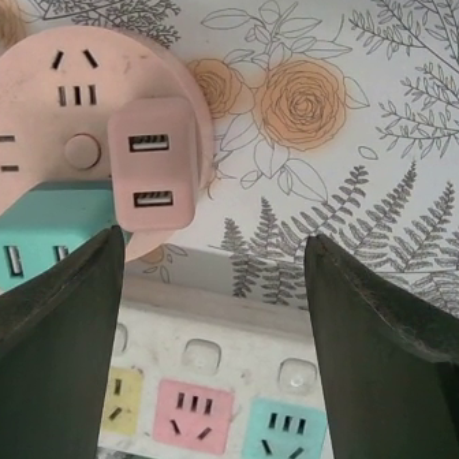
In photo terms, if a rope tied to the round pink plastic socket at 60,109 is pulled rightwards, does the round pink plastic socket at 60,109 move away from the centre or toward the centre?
toward the centre
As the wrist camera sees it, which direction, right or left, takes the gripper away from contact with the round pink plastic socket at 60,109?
right
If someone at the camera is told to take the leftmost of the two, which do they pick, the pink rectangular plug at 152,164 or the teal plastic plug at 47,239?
the teal plastic plug
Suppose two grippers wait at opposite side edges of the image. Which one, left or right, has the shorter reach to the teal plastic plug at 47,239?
left
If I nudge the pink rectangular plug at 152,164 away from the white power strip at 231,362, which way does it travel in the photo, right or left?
left
